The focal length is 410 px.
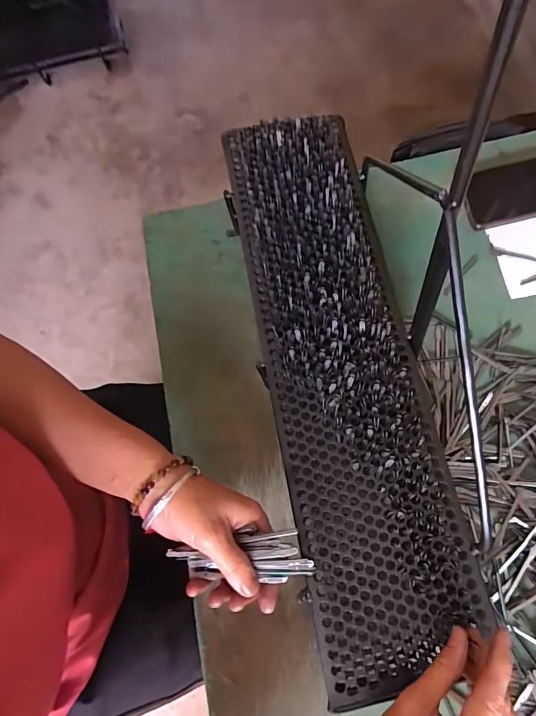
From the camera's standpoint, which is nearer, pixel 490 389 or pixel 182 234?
pixel 490 389

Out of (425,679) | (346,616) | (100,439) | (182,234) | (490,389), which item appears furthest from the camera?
(182,234)

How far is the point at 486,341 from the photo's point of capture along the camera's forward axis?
445 mm

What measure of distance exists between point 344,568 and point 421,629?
0.078 m

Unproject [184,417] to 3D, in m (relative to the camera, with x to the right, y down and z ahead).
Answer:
(-0.083, 0.075, 0.483)

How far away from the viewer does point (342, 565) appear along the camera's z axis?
314mm

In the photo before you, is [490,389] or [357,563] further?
[490,389]

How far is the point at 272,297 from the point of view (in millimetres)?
436

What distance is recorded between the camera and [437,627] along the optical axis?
0.276 m

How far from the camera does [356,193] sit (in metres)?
0.500

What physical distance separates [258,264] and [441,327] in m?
0.217

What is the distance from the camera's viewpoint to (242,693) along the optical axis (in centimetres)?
34.6

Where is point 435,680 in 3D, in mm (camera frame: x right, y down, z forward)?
(113, 220, 227)

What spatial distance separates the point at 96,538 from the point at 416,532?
12.25 inches

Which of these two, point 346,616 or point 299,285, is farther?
point 299,285

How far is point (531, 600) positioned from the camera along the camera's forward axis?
12.12 inches

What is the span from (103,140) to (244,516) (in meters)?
1.759

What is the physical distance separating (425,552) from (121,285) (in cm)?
129.6

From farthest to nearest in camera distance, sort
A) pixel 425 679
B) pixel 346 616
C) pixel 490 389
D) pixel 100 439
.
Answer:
1. pixel 490 389
2. pixel 100 439
3. pixel 346 616
4. pixel 425 679

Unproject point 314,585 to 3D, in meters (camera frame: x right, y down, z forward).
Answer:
(0.040, 0.190, 0.310)

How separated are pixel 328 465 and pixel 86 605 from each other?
0.825ft

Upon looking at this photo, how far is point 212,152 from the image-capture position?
154.8 cm

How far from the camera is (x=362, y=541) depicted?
31.9 centimetres
